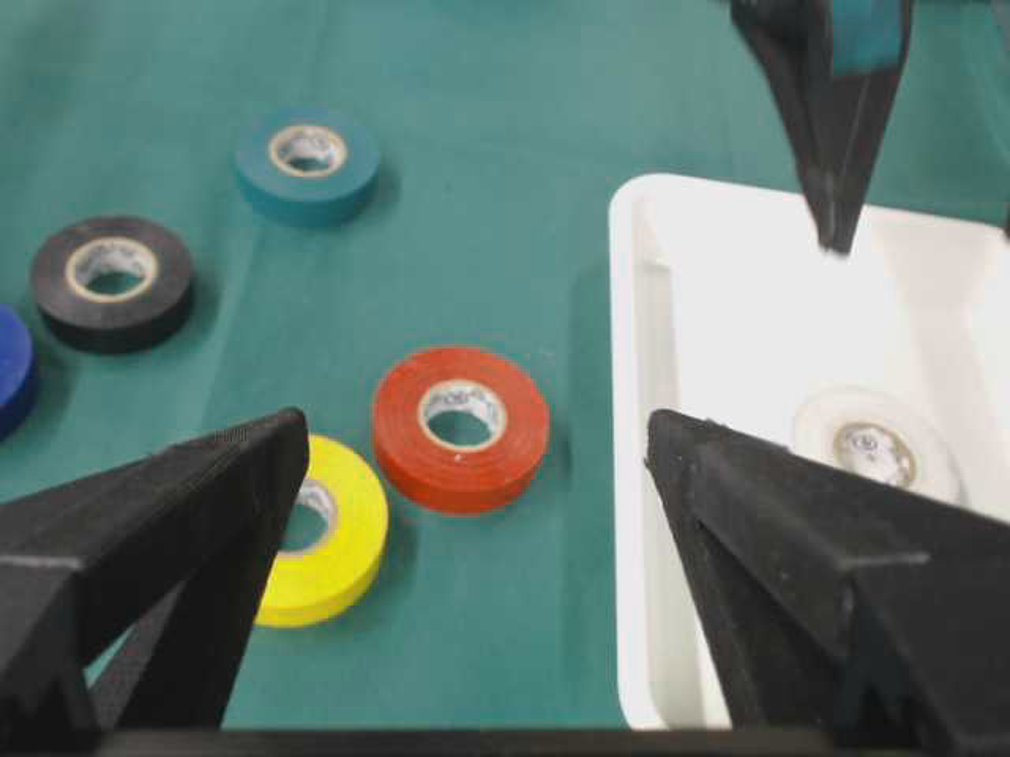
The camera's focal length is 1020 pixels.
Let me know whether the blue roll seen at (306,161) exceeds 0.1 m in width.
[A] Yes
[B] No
B
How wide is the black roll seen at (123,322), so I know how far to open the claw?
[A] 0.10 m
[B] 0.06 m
B
